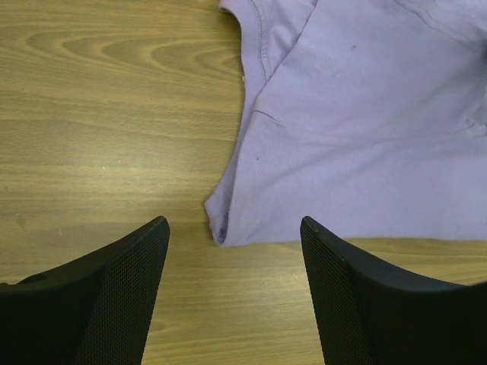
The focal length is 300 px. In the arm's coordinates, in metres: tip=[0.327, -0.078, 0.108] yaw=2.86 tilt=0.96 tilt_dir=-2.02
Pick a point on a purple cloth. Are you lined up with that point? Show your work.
Purple cloth: pixel (362, 137)
Where the gripper would land if lowered straight down: (210, 217)
Offset right in the image ~ 0.137 m
Offset up in the image ~ 0.070 m
Image right, in the arm's axes = (cos(yaw), sin(yaw)) = (cos(2.86), sin(2.86)) = (-0.961, 0.278)
Image up, in the arm's axes = (-sin(yaw), cos(yaw)) = (-0.278, -0.961)
Move = offset right * image right + offset up * image up = 0.137 * (-0.961, 0.278) + 0.070 * (-0.278, -0.961) = (-0.151, -0.029) m
Target = tip + move = (0.327, -0.078) + (-0.151, -0.029) = (0.176, -0.107) m
Length of the move = sqrt((-0.151)**2 + (-0.029)**2) = 0.154 m
Lined up (within 0.02 m)? 0.154 >= 0.02, so no
